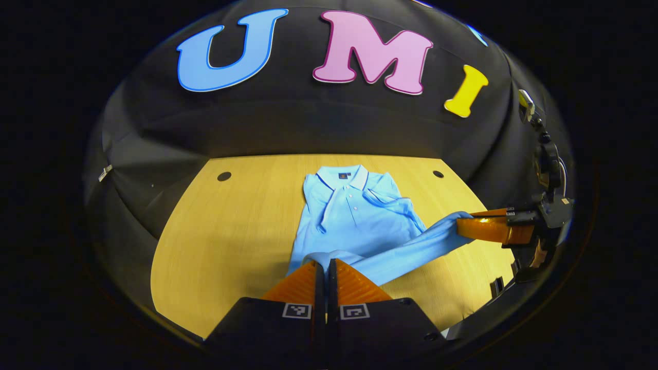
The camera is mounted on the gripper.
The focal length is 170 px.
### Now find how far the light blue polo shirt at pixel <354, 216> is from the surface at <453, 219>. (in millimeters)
248 mm

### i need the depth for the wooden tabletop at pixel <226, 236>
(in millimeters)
320 mm

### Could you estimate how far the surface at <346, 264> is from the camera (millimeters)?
122 mm

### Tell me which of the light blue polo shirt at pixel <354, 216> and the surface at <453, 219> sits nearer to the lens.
the surface at <453, 219>

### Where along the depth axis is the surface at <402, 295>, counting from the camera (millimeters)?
231 mm

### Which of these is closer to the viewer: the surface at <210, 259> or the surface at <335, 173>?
the surface at <210, 259>

